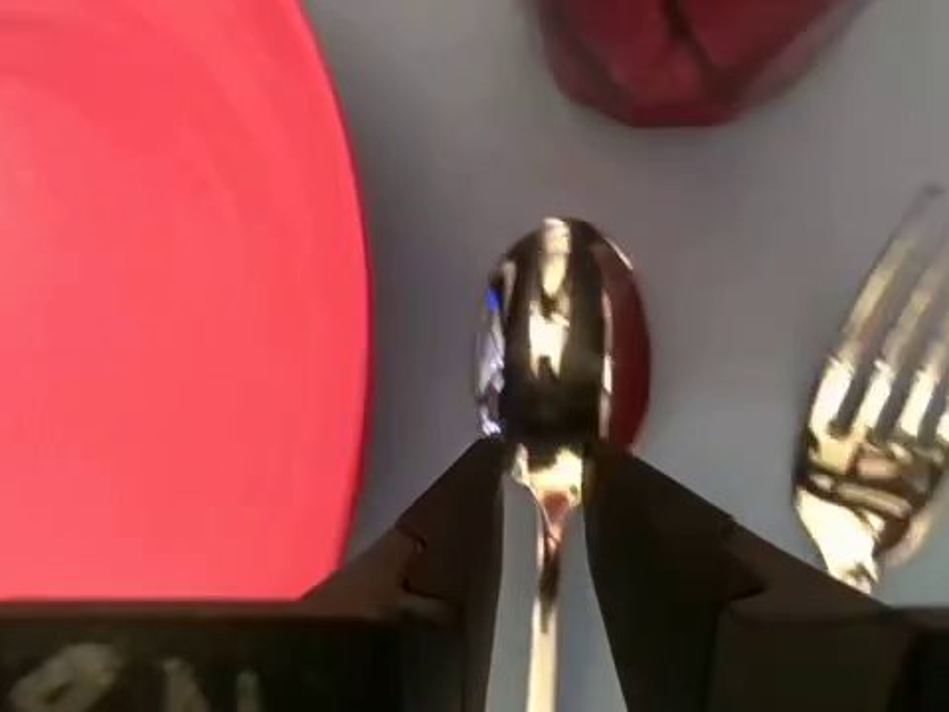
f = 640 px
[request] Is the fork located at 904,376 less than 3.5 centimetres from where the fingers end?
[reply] no
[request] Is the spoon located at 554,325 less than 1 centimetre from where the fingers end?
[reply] no
